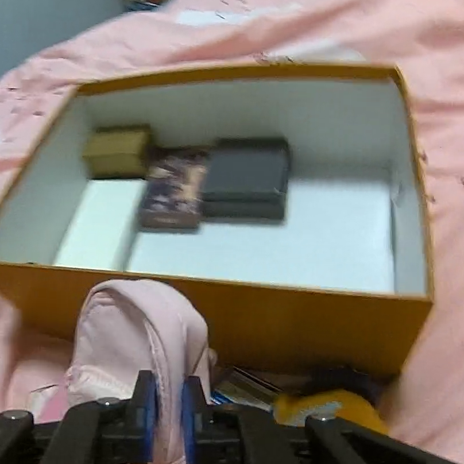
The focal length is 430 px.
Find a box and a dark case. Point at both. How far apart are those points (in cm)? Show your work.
Box: pixel (355, 220), depth ≈ 34.6 cm
Dark case: pixel (246, 179), depth ≈ 36.1 cm
Gap in the image plane ≈ 10.0 cm
Depth gap = 36.1 - 34.6 = 1.5 cm
Distance = sqrt(gap in the image plane^2 + depth gap^2) = sqrt(10.0^2 + 1.5^2) = 10.1 cm
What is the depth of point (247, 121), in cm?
37.2
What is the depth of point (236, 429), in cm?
9.3
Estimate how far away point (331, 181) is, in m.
0.37
